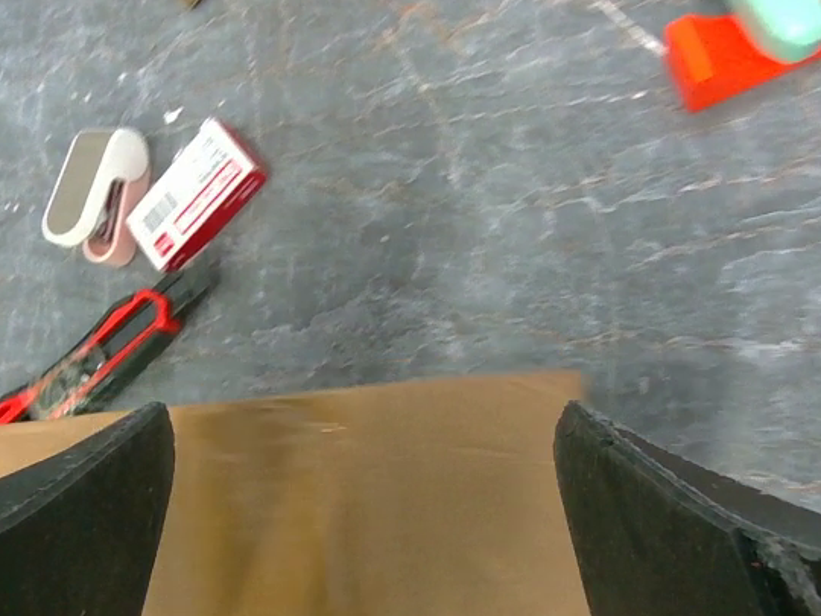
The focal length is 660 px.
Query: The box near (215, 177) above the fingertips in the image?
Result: yes
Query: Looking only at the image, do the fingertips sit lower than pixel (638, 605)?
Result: no
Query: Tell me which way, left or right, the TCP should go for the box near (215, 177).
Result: left
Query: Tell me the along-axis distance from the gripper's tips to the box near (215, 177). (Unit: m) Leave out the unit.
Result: 0.172
